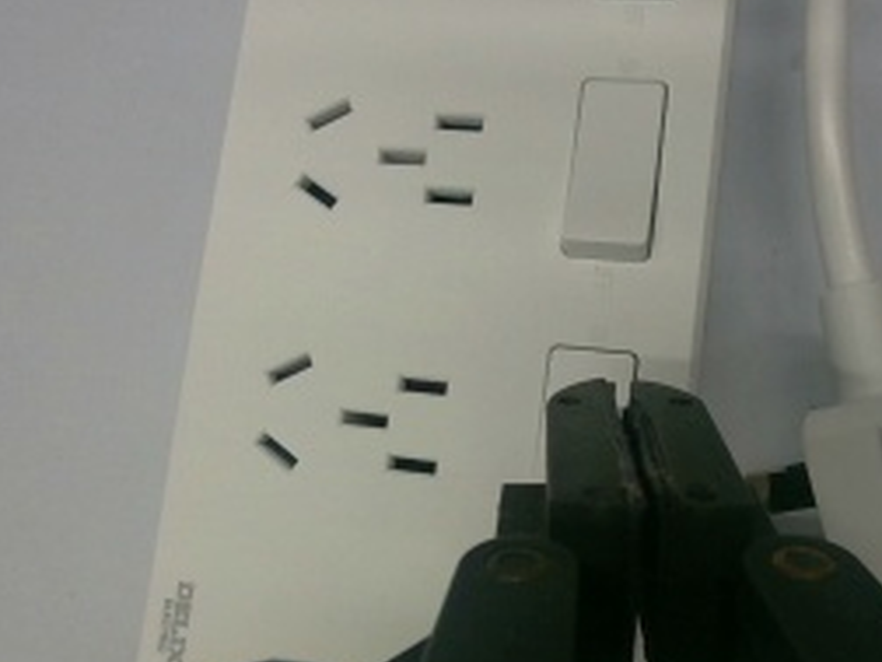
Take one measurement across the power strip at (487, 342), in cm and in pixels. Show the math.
Real size ≈ 8.3 cm
Opposite edges: (201, 295), (695, 376)
Size in pixels = √((695 - 201)² + (376 - 295)²) = 501 px
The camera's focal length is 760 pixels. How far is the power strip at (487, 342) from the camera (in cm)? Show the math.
Distance from the camera = focal length · real size / size in pixels = 760 · 8.3 / 501 = 12.6 cm
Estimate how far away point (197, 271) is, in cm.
15.8
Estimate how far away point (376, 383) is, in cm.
12.2
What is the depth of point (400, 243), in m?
0.124
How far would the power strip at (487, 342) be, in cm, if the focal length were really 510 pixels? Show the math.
Distance from the camera = focal length · real size / size in pixels = 510 · 8.3 / 501 = 8.4 cm
